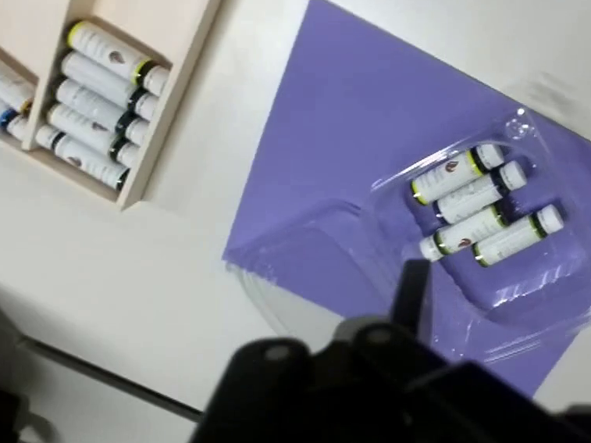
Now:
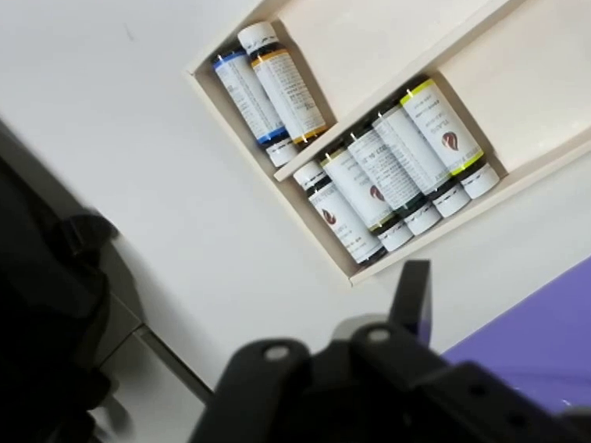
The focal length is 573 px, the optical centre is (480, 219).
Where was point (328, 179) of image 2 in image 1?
[61, 132]
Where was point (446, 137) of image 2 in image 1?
[112, 56]
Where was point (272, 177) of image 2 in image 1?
[21, 150]
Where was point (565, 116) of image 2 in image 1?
[191, 5]
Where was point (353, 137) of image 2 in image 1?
[56, 89]
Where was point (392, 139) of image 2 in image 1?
[80, 77]
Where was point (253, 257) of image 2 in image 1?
[60, 232]
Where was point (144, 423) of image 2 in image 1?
[71, 429]
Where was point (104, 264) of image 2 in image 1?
out of view
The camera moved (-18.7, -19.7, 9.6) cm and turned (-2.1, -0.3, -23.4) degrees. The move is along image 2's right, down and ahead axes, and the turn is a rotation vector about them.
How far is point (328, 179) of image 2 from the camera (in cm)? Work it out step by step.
Same point in image 1: (61, 132)
Lens distortion: small
Corrected for the turn = (61, 132) rotated by (2.1, 0.3, 23.4) degrees = (134, -49)
Shift in y = -49 - 179 = -228 px
Pixels from centre = -49 - 219 = -268 px
Depth = (focal length * move down - pixels from centre * move ahead) / shift = (573 * (-19.7) - (-268) * 9.6) / (-228) = (-11288.1 - (-2572.8)) / (-228) = -8715.3 / (-228) = 38.2 cm
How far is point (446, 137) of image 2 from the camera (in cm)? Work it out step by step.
Same point in image 1: (112, 56)
Lens distortion: small
Corrected for the turn = (112, 56) rotated by (2.1, 0.3, 23.4) degrees = (211, -100)
Shift in y = -100 - 137 = -237 px
Pixels from centre = -100 - 219 = -319 px
Depth = (focal length * move down - pixels from centre * move ahead) / shift = (573 * (-19.7) - (-319) * 9.6) / (-237) = (-11288.1 - (-3062.4)) / (-237) = -8225.7 / (-237) = 34.7 cm
